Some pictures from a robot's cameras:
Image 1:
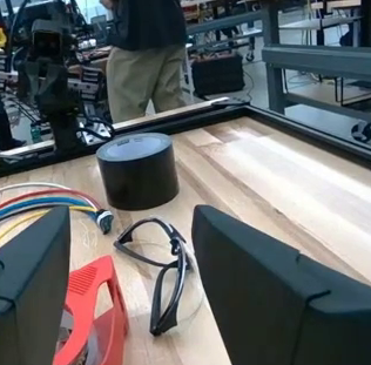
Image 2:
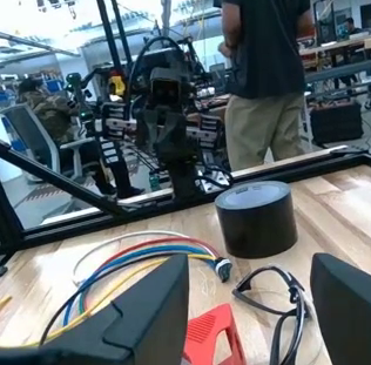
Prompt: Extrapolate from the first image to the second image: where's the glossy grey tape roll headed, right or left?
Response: Right

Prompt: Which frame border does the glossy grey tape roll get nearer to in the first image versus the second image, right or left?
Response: Left

